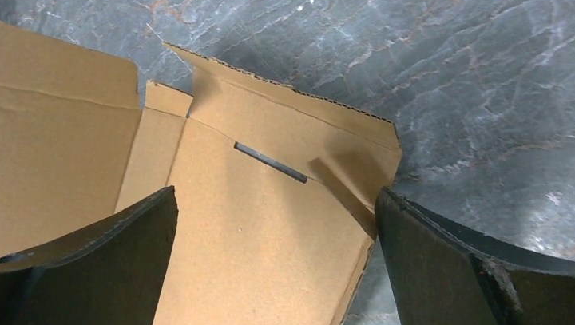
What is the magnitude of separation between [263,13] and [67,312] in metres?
0.17

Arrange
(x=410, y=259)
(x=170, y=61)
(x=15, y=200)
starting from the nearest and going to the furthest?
(x=410, y=259) < (x=15, y=200) < (x=170, y=61)

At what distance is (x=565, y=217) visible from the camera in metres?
0.13

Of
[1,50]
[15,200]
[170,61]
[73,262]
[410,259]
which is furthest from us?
[170,61]

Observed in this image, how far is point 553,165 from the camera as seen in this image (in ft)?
0.43

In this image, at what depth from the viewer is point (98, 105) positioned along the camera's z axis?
193 millimetres

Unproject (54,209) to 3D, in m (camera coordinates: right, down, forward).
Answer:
(-0.137, 0.028, 0.199)

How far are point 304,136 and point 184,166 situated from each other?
8.7 cm

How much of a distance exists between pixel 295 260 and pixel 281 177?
0.149 feet

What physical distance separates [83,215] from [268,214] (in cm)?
12.1

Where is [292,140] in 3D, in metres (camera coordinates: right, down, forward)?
(0.003, -0.011, 0.181)

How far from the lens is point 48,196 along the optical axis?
193 millimetres

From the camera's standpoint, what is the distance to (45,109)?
0.17 metres

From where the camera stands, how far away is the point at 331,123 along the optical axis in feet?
0.55

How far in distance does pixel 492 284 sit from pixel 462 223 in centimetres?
8.5

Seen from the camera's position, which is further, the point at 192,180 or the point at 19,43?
the point at 192,180

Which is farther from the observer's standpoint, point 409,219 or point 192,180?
point 192,180

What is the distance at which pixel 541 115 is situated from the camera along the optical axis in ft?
0.43

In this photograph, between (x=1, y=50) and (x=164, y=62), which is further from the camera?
(x=164, y=62)

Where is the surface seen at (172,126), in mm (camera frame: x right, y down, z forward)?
(-73, -23, 217)

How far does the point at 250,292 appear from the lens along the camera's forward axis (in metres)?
0.20

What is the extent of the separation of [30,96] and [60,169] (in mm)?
44

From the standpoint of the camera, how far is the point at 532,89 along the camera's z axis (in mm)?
133
